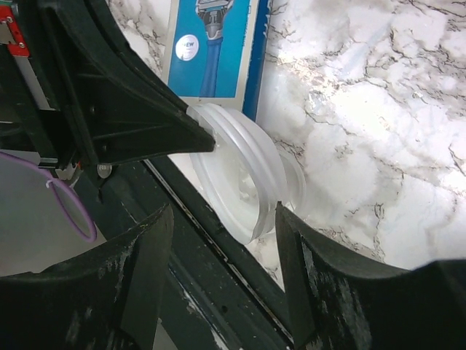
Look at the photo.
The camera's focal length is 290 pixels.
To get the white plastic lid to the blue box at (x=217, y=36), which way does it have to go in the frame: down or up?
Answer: Up
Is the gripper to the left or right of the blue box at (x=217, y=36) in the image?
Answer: Right
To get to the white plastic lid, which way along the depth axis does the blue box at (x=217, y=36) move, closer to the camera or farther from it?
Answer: Closer
